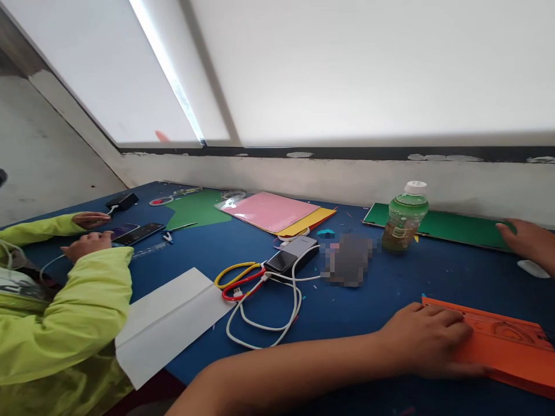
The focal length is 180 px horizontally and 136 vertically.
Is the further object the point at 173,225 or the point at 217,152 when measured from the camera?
the point at 217,152

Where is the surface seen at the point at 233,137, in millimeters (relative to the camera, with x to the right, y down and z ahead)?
(-165, -363, 750)

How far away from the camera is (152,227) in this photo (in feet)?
2.246

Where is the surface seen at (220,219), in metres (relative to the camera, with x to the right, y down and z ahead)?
(-0.192, 0.055, 0.661)

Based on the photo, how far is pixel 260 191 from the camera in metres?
0.867

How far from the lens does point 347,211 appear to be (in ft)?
1.921

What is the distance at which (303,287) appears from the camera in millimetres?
356

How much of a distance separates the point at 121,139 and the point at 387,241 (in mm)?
1791

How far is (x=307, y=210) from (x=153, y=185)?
1.104 metres

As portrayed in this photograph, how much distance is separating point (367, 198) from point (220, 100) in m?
0.672

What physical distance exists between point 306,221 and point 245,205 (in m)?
0.288

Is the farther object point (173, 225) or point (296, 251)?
point (173, 225)

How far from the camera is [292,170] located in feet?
2.241

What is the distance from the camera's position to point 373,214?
0.527 metres

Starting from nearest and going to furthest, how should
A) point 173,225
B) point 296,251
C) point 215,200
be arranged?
point 296,251 < point 173,225 < point 215,200

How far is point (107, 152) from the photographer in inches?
59.44

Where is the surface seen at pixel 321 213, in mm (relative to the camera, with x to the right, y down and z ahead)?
(146, 26, 586)

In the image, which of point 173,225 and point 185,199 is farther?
point 185,199

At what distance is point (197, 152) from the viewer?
3.060ft

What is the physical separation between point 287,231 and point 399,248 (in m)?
0.283

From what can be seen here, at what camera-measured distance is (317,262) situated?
409 mm

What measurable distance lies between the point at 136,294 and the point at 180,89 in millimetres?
844

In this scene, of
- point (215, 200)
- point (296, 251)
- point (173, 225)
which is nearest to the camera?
point (296, 251)
